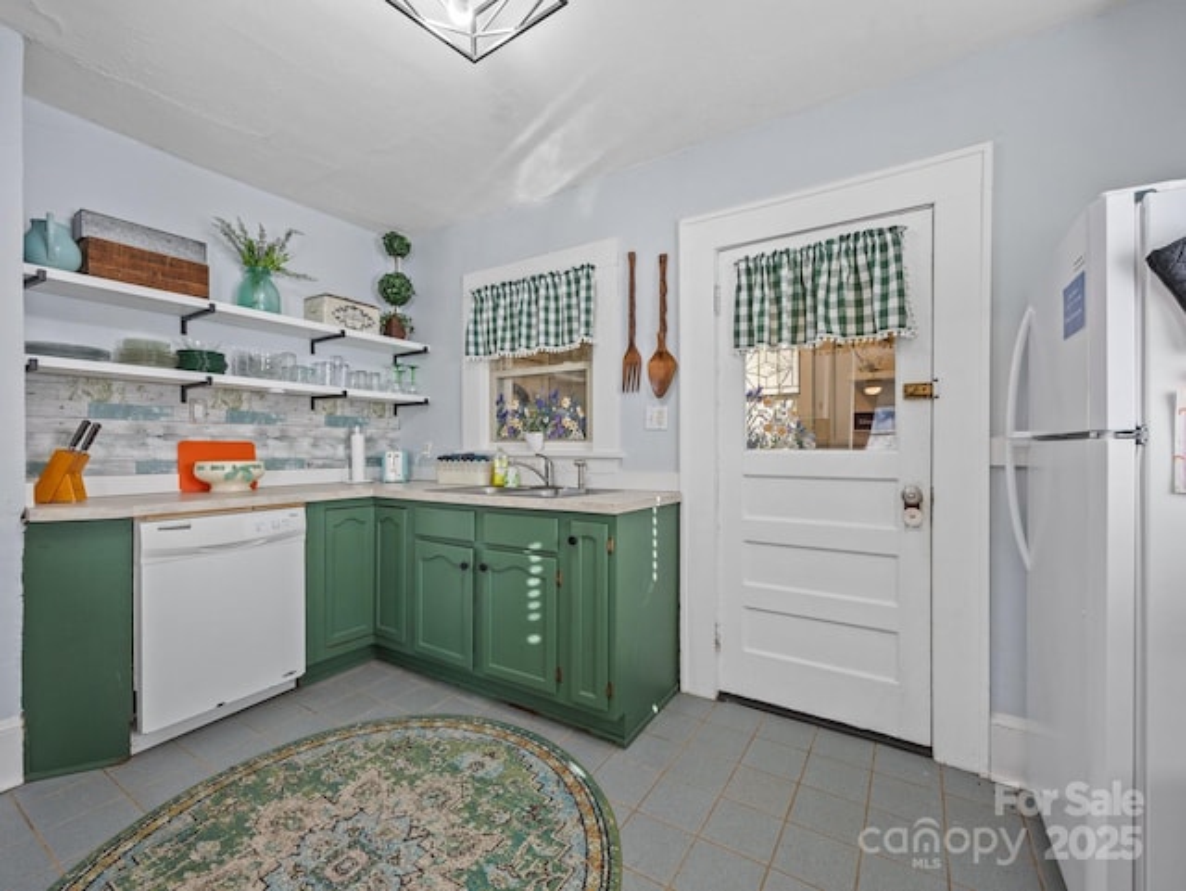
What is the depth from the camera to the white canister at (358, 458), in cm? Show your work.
Opposite edges: (357, 426), (357, 483)
Actual size parallel to the image plane ≈ 34.3 cm
Size in pixels = 483 - 426 = 57 px
Focal length ≈ 530 px
Distance = focal length * actual size / size in pixels = 530 * 34.3 / 57 = 318.9 cm
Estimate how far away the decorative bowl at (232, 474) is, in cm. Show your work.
Opposite edges: (192, 472), (264, 471)
Actual size parallel to the image plane ≈ 34.5 cm
Size in pixels = sqrt((264 - 192)^2 + (472 - 471)^2) = 72 px
Distance = focal length * actual size / size in pixels = 530 * 34.5 / 72 = 254.0 cm
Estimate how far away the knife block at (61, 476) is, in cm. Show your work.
Opposite edges: (62, 448), (62, 504)
Actual size parallel to the image plane ≈ 21.4 cm
Size in pixels = 504 - 448 = 56 px
Distance = focal length * actual size / size in pixels = 530 * 21.4 / 56 = 202.5 cm
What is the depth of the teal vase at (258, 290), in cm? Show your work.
Opposite edges: (258, 267), (259, 310)
Actual size parallel to the image plane ≈ 22.5 cm
Size in pixels = sqrt((259 - 258)^2 + (310 - 267)^2) = 43 px
Distance = focal length * actual size / size in pixels = 530 * 22.5 / 43 = 277.3 cm
